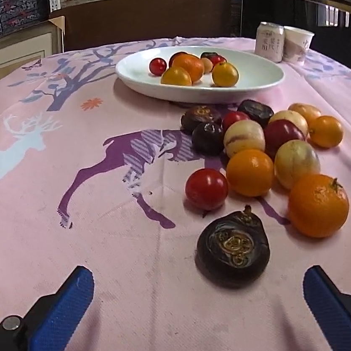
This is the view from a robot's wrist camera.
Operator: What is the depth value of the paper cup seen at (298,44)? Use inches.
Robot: About 18.5 in
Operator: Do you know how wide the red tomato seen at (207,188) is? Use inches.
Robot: About 1.2 in
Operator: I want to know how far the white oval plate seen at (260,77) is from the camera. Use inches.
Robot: About 14.8 in
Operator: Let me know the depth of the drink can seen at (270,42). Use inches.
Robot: About 18.6 in
